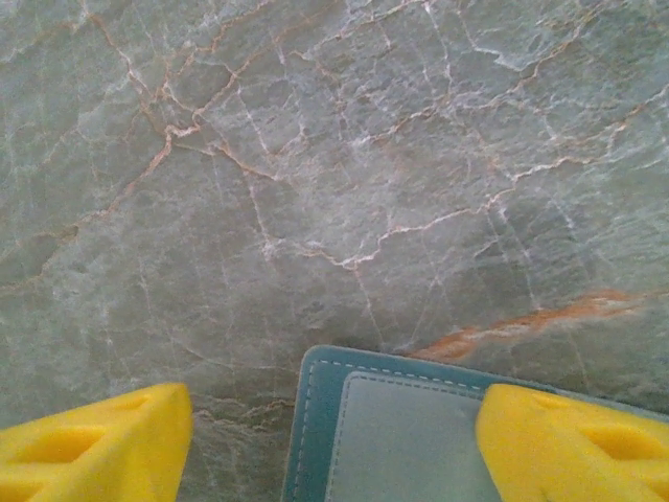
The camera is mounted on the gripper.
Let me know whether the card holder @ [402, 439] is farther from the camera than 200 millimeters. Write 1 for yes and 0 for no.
0
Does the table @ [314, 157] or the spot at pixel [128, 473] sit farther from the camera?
table @ [314, 157]
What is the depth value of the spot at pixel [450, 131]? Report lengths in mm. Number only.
99
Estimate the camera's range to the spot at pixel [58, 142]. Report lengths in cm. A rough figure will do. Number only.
16
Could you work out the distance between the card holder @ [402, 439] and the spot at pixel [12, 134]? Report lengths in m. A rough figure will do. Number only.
0.19
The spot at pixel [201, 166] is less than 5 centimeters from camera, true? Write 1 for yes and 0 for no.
0
